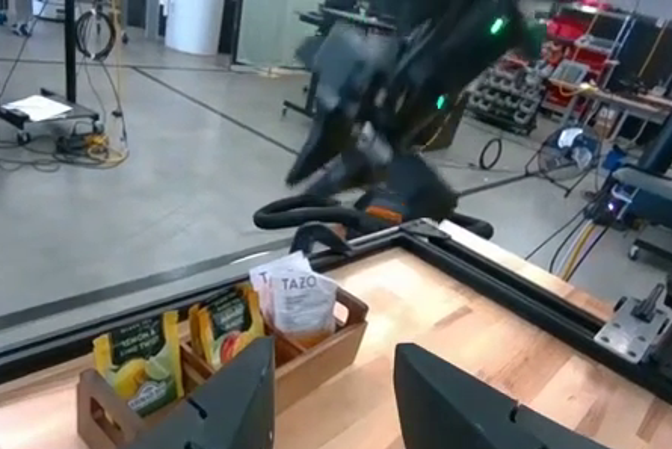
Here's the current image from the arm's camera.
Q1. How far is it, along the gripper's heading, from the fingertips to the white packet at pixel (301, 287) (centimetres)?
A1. 31.5 centimetres.

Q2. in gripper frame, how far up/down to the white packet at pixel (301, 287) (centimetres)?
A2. Down 10.5 centimetres.

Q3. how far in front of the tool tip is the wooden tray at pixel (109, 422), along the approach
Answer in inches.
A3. 6.4 inches.

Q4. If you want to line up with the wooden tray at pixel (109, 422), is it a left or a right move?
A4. Left.

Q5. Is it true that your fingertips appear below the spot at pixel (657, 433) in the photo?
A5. No.

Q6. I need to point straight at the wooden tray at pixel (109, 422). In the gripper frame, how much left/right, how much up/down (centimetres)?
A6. Left 13.1 centimetres, down 13.8 centimetres.

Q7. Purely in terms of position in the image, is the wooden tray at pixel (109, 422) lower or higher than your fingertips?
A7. Lower.

